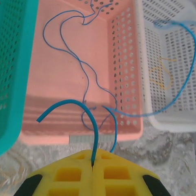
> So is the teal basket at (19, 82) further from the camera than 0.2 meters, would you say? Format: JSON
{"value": false}
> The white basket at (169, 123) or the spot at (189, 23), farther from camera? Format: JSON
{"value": "spot at (189, 23)"}
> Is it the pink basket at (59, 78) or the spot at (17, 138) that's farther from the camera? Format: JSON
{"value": "pink basket at (59, 78)"}
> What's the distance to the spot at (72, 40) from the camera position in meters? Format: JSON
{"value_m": 0.327}
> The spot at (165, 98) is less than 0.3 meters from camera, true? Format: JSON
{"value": false}
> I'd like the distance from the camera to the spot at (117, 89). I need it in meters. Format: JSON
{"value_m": 0.341}
